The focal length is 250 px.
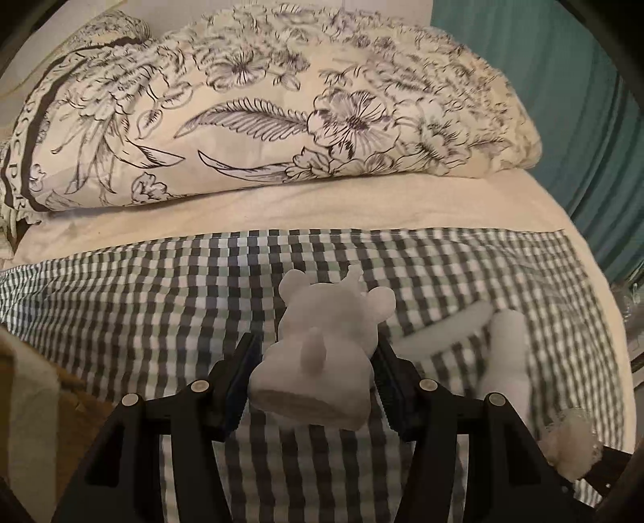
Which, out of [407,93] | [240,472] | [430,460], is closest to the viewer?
[430,460]

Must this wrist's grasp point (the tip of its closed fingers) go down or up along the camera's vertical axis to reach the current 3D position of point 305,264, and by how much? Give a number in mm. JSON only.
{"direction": "up", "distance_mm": 44}

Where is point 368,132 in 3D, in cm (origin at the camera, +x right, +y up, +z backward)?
(6.1, 15.6, -23.2)

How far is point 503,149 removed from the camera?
0.905ft

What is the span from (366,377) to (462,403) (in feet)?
0.12

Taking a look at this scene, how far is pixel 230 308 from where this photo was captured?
0.18 metres

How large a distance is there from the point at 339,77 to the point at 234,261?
0.24 meters

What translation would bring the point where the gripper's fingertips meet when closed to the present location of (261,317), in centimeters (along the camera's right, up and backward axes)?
(-3.8, 0.4, -5.1)

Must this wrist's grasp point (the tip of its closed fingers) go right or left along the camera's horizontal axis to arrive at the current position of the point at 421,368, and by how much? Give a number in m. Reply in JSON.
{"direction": "right", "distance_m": 0.078}

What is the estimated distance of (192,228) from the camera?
0.773ft

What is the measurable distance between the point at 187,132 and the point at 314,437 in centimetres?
28.3

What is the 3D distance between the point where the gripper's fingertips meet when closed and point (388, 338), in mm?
71

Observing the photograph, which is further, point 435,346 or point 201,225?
point 201,225

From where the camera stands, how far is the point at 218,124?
20.0cm

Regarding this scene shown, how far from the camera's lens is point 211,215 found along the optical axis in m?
0.25

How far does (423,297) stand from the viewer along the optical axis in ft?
0.62

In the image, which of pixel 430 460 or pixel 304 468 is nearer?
pixel 430 460

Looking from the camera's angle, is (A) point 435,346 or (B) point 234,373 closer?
(B) point 234,373

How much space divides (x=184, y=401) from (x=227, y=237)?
0.18m

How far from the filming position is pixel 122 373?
0.15m

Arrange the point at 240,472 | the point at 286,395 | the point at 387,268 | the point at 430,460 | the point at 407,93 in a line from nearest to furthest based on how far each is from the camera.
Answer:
1. the point at 430,460
2. the point at 286,395
3. the point at 240,472
4. the point at 387,268
5. the point at 407,93

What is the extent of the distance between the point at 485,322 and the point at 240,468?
0.21m

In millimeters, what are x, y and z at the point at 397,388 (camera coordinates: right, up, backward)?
(29, -39, -76)

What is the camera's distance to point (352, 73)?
219 millimetres

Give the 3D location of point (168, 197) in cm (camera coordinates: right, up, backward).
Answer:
(-16.5, 9.0, -24.2)

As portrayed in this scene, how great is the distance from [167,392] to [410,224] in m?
0.26

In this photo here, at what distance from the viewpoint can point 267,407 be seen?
86 mm
